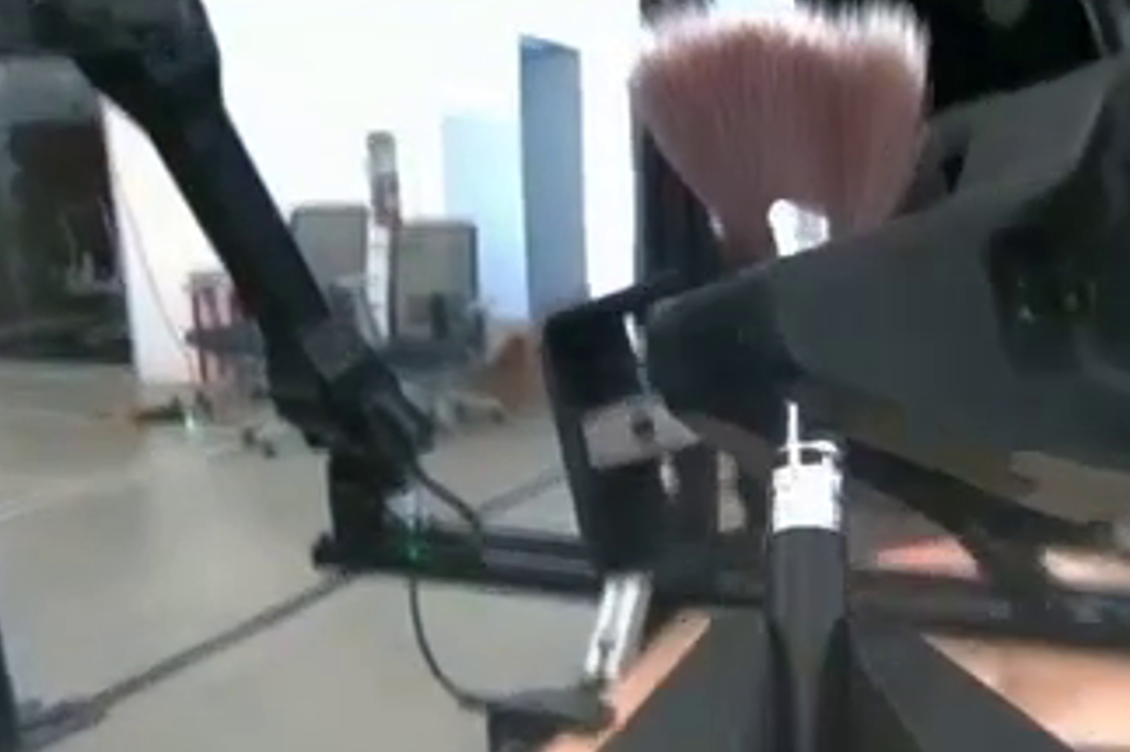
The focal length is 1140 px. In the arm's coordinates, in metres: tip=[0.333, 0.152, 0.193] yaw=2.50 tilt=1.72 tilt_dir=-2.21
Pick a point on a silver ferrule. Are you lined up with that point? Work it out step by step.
Silver ferrule: pixel (799, 491)
Spot straight below the gripper: (809, 667)
Gap right in the picture ≈ -0.001 m
Gap up in the picture ≈ 0.004 m
Picture right, in the arm's axes = (cos(yaw), sin(yaw)) = (cos(2.50), sin(2.50)) = (-0.801, 0.598)
Picture up, in the arm's axes = (-sin(yaw), cos(yaw)) = (-0.598, -0.801)
Move = gap right × picture right + gap up × picture up = -0.001 × (-0.801, 0.598) + 0.004 × (-0.598, -0.801) = (-0.002, -0.004) m
Goal = tip + move = (0.333, 0.152) + (-0.002, -0.004) = (0.331, 0.148) m
Distance to move = √((-0.002)² + (-0.004)²) = 0.004 m
Lined up (within 0.02 m)? 0.004 < 0.02, so yes
